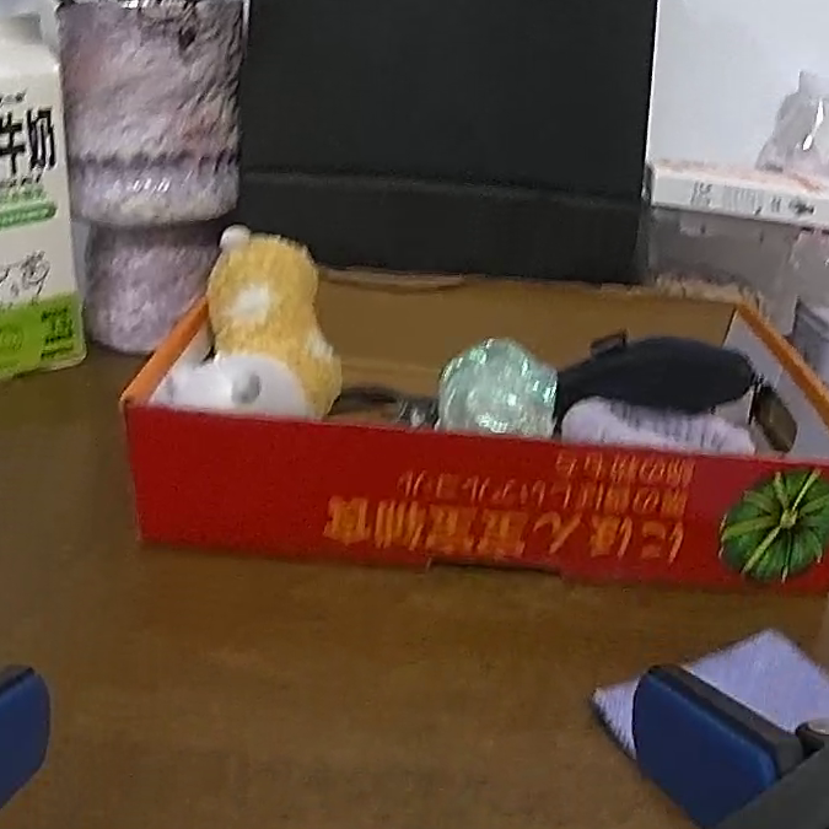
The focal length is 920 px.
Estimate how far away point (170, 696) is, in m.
0.323
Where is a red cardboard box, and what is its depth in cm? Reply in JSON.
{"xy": [493, 495], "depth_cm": 37.4}
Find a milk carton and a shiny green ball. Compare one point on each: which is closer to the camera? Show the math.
Milk carton: pixel (10, 208), depth ≈ 53.4 cm
Shiny green ball: pixel (498, 388), depth ≈ 42.7 cm
Comparison: 42.7 < 53.4
Closer to the camera: shiny green ball
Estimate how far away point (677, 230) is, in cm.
55.6
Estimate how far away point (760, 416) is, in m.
0.487
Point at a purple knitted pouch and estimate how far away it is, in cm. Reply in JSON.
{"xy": [775, 685], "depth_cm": 31.8}
